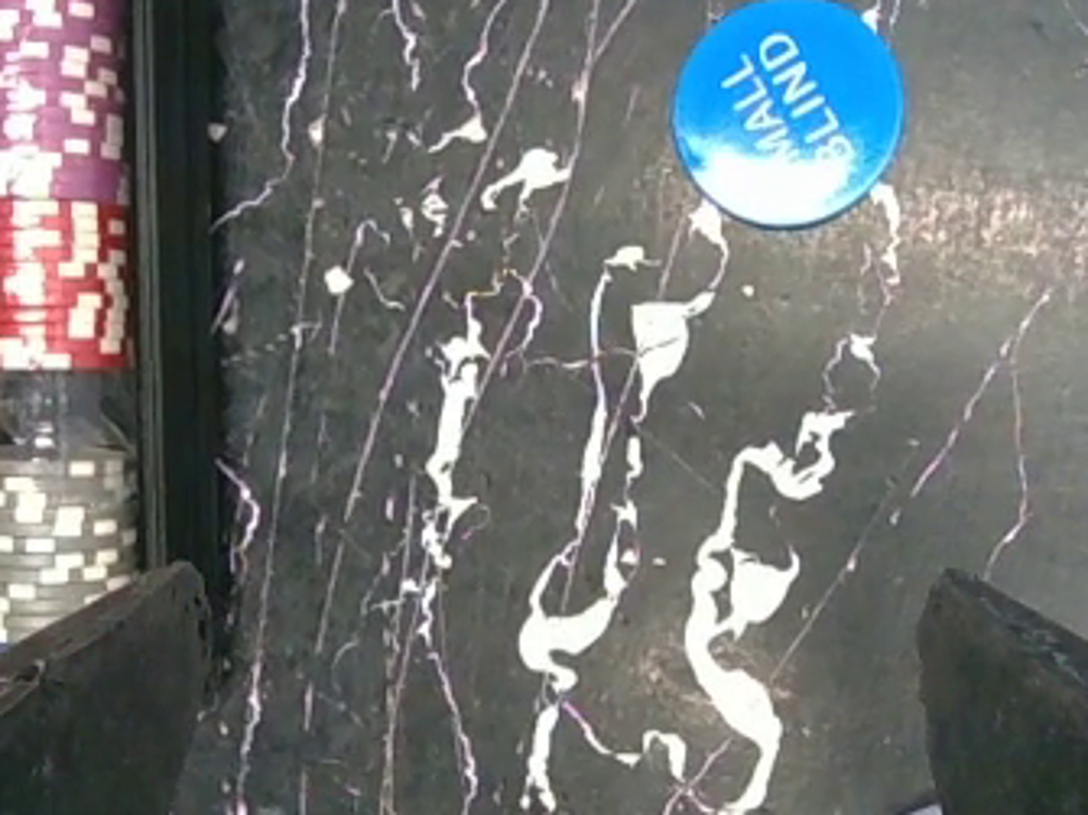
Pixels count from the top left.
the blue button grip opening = 4.9 cm
